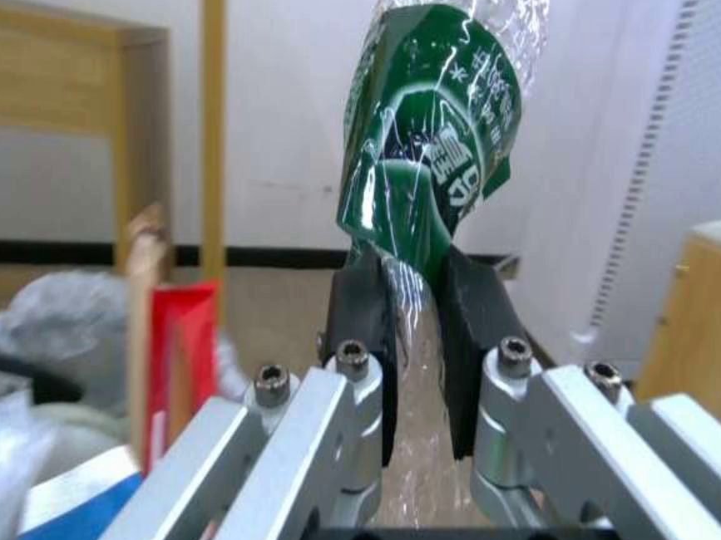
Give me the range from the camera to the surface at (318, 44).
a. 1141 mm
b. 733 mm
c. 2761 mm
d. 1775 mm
a

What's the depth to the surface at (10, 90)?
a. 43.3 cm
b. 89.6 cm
a

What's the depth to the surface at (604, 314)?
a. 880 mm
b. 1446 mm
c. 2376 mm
a

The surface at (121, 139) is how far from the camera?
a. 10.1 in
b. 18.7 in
b

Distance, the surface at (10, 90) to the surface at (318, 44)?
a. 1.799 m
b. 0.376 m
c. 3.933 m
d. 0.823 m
d

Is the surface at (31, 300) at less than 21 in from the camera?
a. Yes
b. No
a

